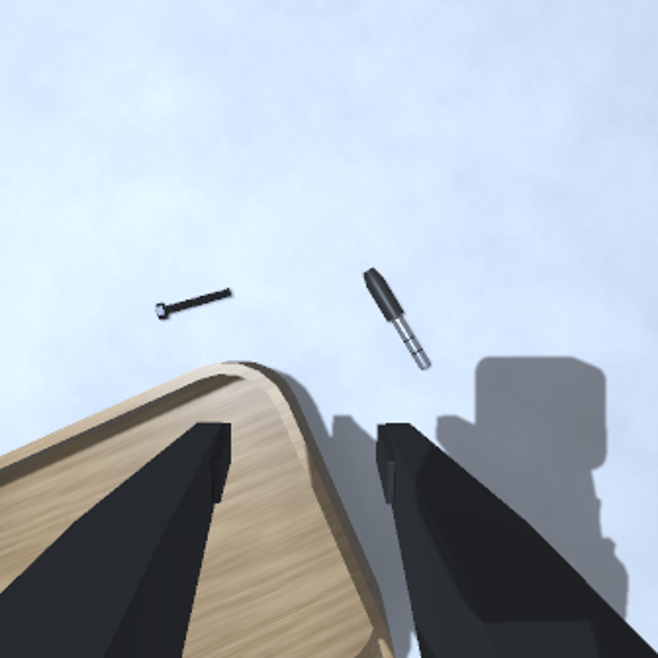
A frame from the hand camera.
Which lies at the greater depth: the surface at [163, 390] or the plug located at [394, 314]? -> The plug located at [394, 314]
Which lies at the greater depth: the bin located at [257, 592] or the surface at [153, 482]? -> The bin located at [257, 592]
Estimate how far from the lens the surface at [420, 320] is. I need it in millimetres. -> 329 mm
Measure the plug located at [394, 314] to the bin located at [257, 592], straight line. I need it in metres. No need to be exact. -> 0.15 m
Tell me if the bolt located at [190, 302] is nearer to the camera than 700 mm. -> Yes
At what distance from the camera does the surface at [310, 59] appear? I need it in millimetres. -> 334 mm
